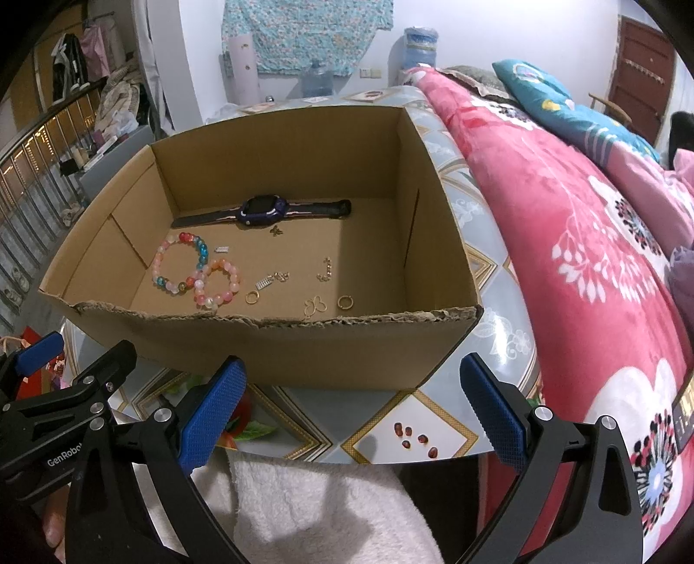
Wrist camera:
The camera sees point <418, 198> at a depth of 17.4 cm.
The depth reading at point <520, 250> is 24.6 cm.
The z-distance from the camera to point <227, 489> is 15.4 cm.
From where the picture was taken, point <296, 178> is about 27.3 cm away.
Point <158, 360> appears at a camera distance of 16.2 cm.
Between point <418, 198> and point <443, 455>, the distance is 17.8 cm.
